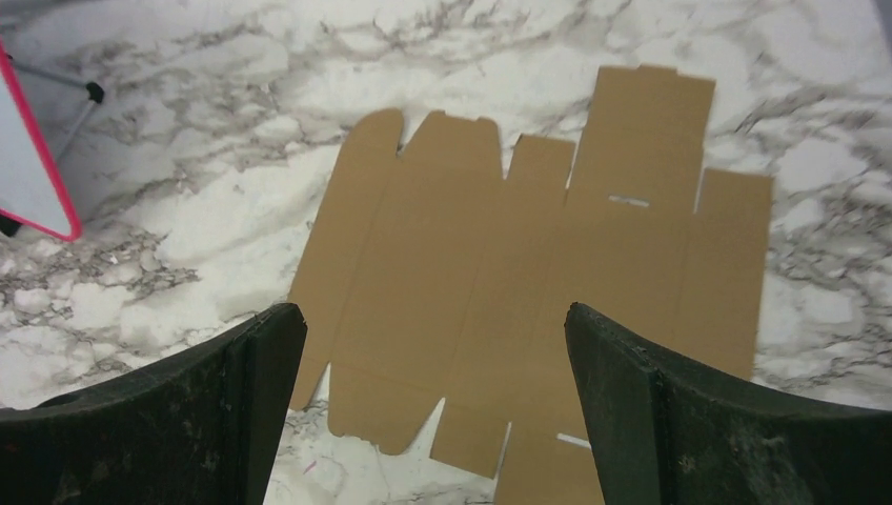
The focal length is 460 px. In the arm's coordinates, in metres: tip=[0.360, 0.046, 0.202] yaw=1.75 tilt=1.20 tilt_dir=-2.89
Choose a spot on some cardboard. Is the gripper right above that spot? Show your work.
Cardboard: pixel (453, 258)
Where the gripper would land: (488, 364)
Offset right in the image ≈ -0.024 m
Offset up in the image ≈ 0.080 m
Image right, in the arm's axes = (cos(yaw), sin(yaw)) = (cos(1.75), sin(1.75)) = (-0.178, 0.984)
Image up, in the arm's axes = (-sin(yaw), cos(yaw)) = (-0.984, -0.178)
Move = offset right × image right + offset up × image up = -0.024 × (-0.178, 0.984) + 0.080 × (-0.984, -0.178) = (-0.074, -0.038) m
New position = tip + move = (0.360, 0.046) + (-0.074, -0.038) = (0.286, 0.008) m
Distance to move = √((-0.074)² + (-0.038)²) = 0.083 m
Lined up (within 0.02 m)? 0.083 ≥ 0.02, so no
